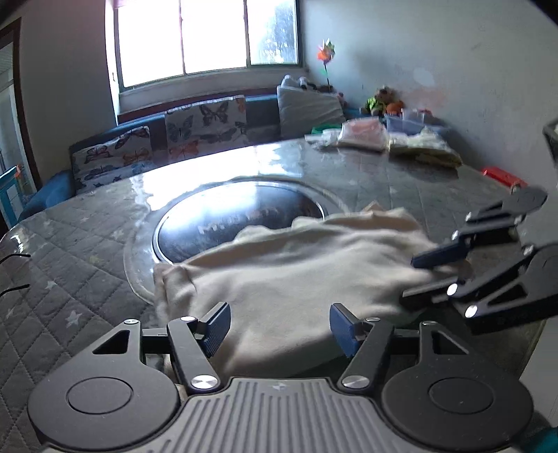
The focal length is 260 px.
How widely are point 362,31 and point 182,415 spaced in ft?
8.458

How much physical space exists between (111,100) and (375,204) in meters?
2.045

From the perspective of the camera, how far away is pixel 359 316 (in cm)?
17.0

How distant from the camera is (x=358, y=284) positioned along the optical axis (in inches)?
7.83

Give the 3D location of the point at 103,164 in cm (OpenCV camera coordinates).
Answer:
(-118.9, -54.5, 138.0)

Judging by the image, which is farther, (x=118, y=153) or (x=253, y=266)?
(x=118, y=153)

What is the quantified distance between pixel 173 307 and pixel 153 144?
179.9cm

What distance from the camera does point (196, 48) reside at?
1.990 m

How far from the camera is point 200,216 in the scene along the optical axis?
0.359 meters

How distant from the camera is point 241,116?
68.66 inches

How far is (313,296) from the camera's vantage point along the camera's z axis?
0.192 metres

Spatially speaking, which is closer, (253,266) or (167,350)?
(167,350)

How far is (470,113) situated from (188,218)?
1.801m

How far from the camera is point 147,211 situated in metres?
0.383

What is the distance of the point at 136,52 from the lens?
1723 mm

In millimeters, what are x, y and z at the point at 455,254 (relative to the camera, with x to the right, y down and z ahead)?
(148, 7, 184)

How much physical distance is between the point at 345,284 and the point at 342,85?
2.563m

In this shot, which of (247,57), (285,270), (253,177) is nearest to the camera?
(285,270)

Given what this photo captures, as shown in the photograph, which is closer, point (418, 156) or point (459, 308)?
point (459, 308)

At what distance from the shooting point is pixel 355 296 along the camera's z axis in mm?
188

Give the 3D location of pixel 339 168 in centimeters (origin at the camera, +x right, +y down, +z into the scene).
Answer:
(11.8, -15.5, 49.4)

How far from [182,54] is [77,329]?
9.180 ft

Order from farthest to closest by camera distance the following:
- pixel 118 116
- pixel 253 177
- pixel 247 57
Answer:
pixel 247 57, pixel 118 116, pixel 253 177
